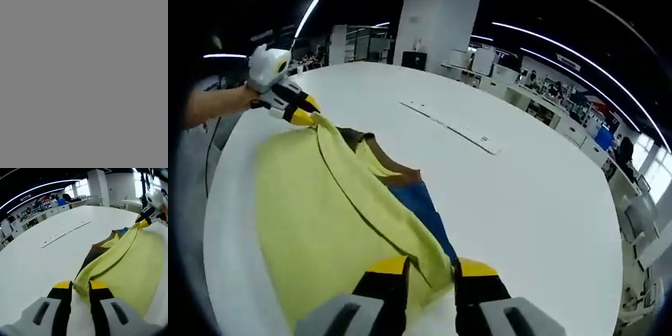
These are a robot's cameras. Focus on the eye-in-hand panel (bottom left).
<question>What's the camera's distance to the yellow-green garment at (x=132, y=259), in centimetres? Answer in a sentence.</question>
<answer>The yellow-green garment at (x=132, y=259) sits 16.0 cm from the camera.</answer>
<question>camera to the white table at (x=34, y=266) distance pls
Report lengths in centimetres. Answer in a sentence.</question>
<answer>Relative to the camera, the white table at (x=34, y=266) sits at a depth of 20.8 cm.</answer>
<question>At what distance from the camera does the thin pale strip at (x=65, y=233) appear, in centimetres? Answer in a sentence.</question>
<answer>The camera is separated from the thin pale strip at (x=65, y=233) by 33.1 cm.</answer>
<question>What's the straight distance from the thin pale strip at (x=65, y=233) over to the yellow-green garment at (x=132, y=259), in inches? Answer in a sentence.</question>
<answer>In the real scene, the thin pale strip at (x=65, y=233) and the yellow-green garment at (x=132, y=259) are separated by 11.4 in, point to point.</answer>
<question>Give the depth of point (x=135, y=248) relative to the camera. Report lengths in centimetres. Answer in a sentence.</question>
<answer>From the viewpoint of this photo, point (x=135, y=248) is 18.4 cm away.</answer>
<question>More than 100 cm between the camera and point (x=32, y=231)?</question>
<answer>No.</answer>
